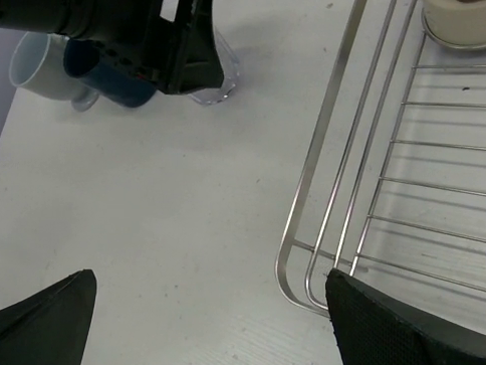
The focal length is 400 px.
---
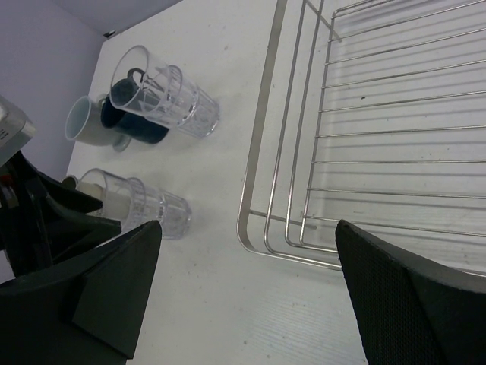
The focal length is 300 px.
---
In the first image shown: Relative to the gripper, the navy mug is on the left.
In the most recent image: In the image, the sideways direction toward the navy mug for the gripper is left.
